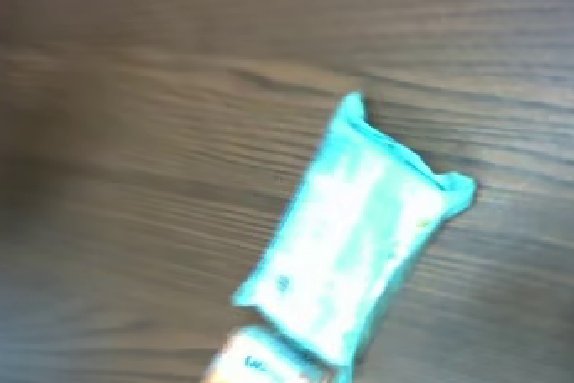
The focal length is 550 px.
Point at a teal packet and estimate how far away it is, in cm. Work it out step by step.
Location: (373, 204)
Opposite edges: (293, 202), (403, 275)
Span in pixels = sqrt((403 - 293)^2 + (275 - 202)^2) = 132 px
Real span: about 6.7 cm
Depth = focal length * real span / span in pixels = 550 * 6.7 / 132 = 27.9 cm
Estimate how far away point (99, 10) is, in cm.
33.9
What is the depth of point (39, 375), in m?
0.395
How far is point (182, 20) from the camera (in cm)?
31.7
